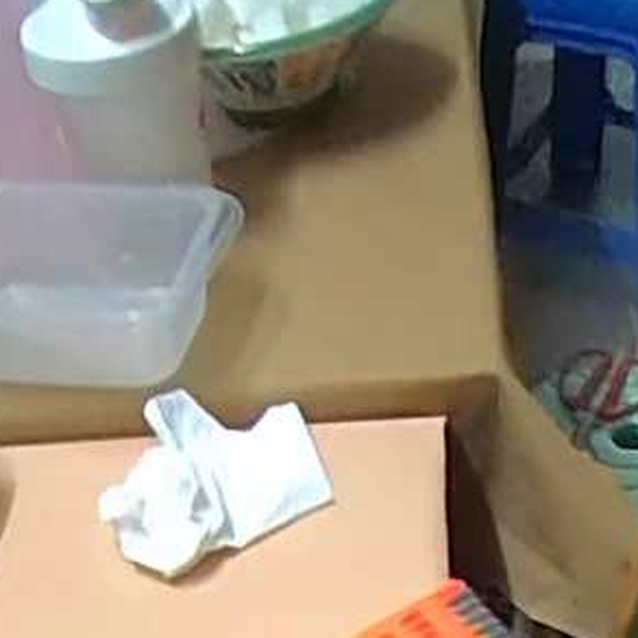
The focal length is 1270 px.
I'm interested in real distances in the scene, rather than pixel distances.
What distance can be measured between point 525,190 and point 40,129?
1368 millimetres

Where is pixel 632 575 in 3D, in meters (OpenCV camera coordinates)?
(0.160, 0.131, 0.638)

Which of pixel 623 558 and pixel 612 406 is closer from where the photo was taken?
pixel 623 558

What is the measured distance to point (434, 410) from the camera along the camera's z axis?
64.7cm

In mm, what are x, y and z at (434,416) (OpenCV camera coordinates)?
(59, 50, 647)

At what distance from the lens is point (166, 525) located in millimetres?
577

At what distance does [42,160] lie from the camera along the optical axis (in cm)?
75.5

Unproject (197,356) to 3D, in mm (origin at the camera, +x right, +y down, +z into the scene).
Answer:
(-65, 20, 684)

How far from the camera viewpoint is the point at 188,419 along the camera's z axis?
623 millimetres

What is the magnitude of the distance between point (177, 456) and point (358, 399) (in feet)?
0.349

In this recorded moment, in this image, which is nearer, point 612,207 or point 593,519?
point 593,519

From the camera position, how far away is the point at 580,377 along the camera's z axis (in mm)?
1352

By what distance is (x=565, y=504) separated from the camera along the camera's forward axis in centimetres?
65.1

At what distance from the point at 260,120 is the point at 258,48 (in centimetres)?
10.8

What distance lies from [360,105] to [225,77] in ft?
0.449

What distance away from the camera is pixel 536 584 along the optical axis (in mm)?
664

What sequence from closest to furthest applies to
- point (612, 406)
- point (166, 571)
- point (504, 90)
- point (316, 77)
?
point (166, 571)
point (316, 77)
point (612, 406)
point (504, 90)

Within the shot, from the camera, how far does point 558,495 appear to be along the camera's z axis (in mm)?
651

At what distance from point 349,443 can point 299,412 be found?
0.101 ft

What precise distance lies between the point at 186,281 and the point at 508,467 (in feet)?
0.637

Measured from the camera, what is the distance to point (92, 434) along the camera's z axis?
648 mm

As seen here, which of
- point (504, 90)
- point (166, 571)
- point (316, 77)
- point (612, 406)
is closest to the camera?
point (166, 571)

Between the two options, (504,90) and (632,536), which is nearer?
(632,536)
